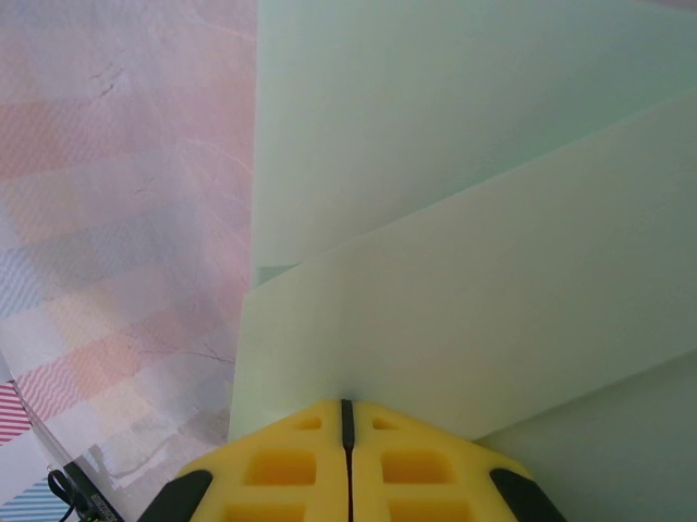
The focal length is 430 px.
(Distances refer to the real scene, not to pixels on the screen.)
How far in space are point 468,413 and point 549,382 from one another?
16 mm

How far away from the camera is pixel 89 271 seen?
0.589 ft

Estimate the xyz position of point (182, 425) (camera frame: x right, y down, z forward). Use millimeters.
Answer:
(-66, 67, 175)

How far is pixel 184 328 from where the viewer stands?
137 millimetres

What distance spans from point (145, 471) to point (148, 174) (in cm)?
20.7

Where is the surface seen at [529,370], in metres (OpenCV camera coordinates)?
(0.027, 0.016, 0.062)

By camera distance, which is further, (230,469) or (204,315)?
(204,315)

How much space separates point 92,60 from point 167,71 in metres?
0.037

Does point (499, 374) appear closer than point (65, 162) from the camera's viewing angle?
Yes

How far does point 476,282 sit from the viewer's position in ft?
0.204

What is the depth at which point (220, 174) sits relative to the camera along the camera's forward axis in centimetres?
9.4

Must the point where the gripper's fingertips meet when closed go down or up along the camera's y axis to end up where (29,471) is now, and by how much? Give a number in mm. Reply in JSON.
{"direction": "down", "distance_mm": 256}

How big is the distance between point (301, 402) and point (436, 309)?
0.048 metres

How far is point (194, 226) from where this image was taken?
0.359ft

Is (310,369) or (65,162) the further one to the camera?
(65,162)

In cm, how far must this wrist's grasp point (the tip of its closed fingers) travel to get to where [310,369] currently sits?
1.5

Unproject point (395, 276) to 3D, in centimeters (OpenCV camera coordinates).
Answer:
(0.9, 0.2, 7.1)

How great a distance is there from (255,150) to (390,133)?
0.032 meters

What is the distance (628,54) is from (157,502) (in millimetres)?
76

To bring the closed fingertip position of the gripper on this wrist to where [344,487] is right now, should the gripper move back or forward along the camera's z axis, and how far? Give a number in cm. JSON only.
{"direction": "back", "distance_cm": 3.4}

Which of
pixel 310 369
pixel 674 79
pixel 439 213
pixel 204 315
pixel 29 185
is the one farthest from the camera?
pixel 29 185

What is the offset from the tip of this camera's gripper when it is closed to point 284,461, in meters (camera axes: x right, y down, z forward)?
(-0.011, -0.002, -0.022)

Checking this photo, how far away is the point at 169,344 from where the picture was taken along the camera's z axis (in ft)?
0.495

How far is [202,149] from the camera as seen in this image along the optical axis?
95 mm

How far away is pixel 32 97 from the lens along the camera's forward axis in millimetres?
150

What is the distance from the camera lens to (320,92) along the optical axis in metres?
0.068

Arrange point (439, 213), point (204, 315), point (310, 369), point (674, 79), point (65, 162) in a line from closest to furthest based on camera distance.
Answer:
point (674, 79)
point (439, 213)
point (310, 369)
point (204, 315)
point (65, 162)
